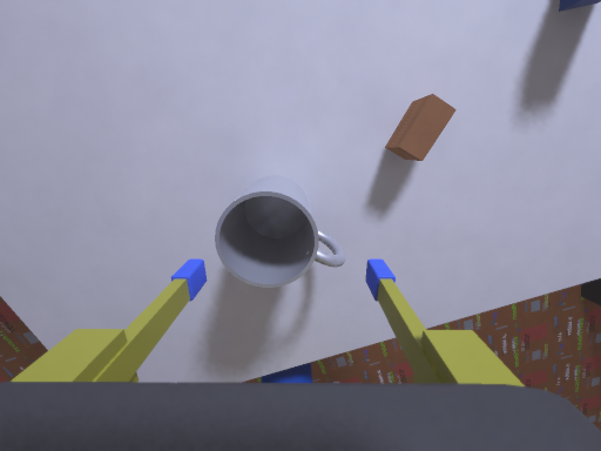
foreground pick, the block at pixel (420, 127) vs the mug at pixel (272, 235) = The block.
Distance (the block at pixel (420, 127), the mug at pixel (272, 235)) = 176 millimeters.
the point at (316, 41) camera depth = 211 millimeters.
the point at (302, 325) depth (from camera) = 307 millimeters.
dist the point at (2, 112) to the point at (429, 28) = 400 millimeters.
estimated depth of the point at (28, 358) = 1178 millimeters.
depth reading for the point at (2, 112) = 218 millimeters.
